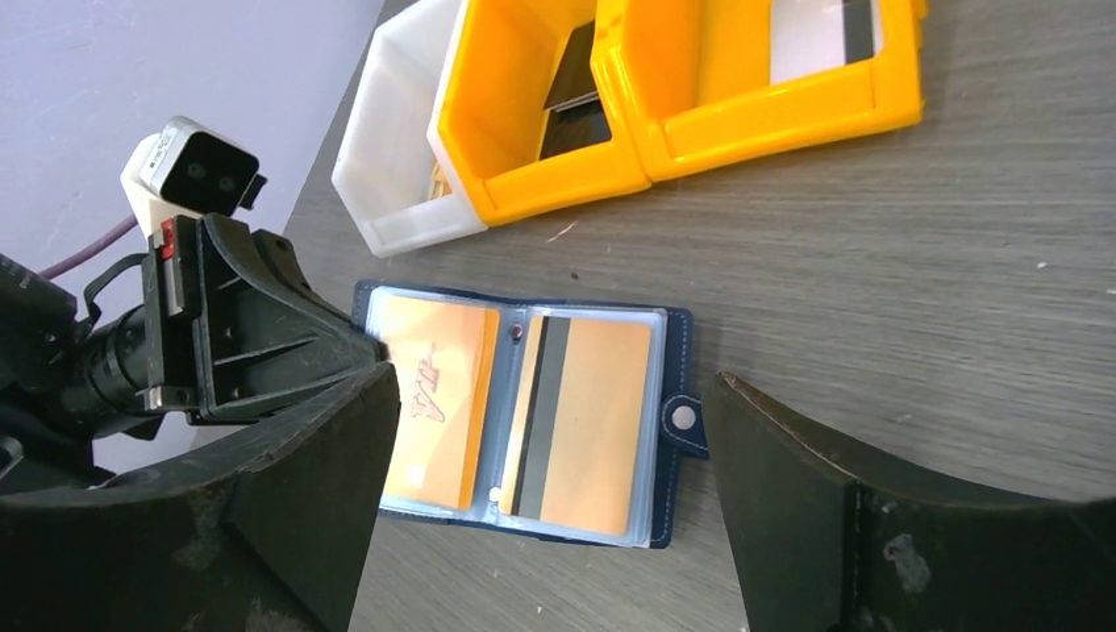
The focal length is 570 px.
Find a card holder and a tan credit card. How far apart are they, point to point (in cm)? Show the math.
Card holder: at (587, 441), depth ≈ 22.4 cm
Tan credit card: at (436, 335), depth ≈ 24.3 cm
Offset across the image ≈ 7.6 cm
Depth offset = 24.3 − 22.4 = 1.9 cm
Straight-line distance = √(offset across the image² + depth offset²) = √(7.6² + 1.9²) = 7.8 cm
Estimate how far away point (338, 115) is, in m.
0.653
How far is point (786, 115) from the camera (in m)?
0.243
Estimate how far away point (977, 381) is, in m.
0.202
